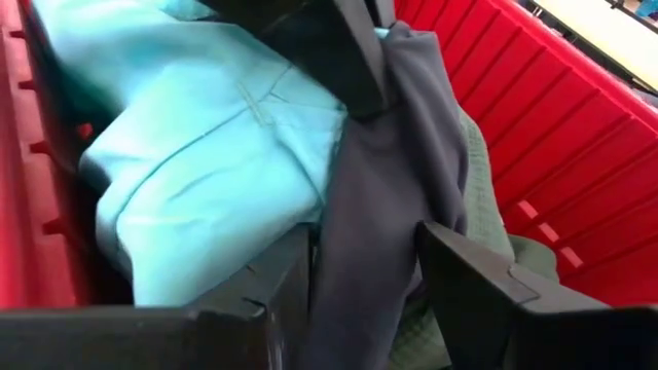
Query: I want to know how far pixel (x=139, y=199) is from the camera. No need to be exact. Reply in plain English.
Result: The camera sees pixel (x=139, y=199) at a depth of 0.09 m.
Query: Tell me: pixel (x=148, y=261) or pixel (x=460, y=26), which is nearer the camera? Reply in plain English.
Result: Of pixel (x=460, y=26) and pixel (x=148, y=261), the one nearer the lens is pixel (x=148, y=261).
Query: Give me the depth of pixel (x=389, y=187). No need to be exact. Reply in plain English.
Result: The distance from the camera to pixel (x=389, y=187) comes out to 0.10 m.
Query: How far from the camera would you say pixel (x=187, y=62) is? No need to be exact. Reply in plain English.
Result: The range from the camera to pixel (x=187, y=62) is 0.10 m.
Query: Please verify whether the lens is less than 0.077 m from pixel (x=319, y=197). True or false?
Result: false
Query: How far does the camera sit from pixel (x=438, y=312)? No need to be exact. Reply in plain English.
Result: Pixel (x=438, y=312) has a depth from the camera of 0.09 m.
